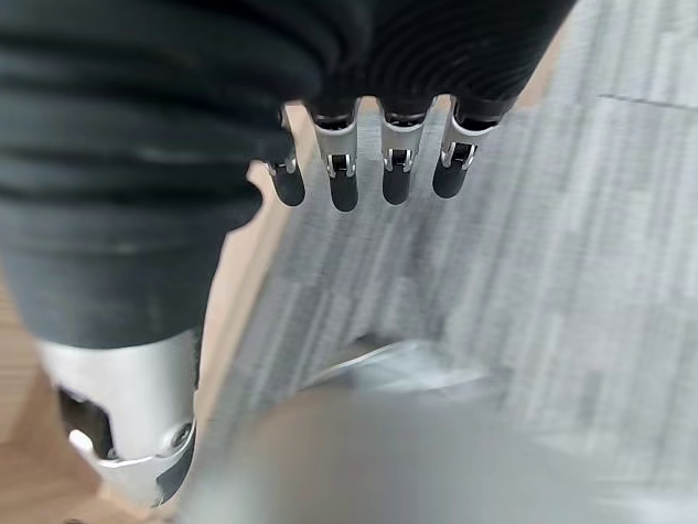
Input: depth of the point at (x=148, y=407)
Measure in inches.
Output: ~3 inches
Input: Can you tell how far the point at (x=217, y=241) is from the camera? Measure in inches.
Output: ~3 inches
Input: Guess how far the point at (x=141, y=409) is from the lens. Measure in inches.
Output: ~3 inches
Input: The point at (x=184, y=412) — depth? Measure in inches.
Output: ~3 inches
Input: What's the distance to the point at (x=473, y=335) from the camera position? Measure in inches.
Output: ~25 inches
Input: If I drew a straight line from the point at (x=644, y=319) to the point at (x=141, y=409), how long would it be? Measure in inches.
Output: ~29 inches
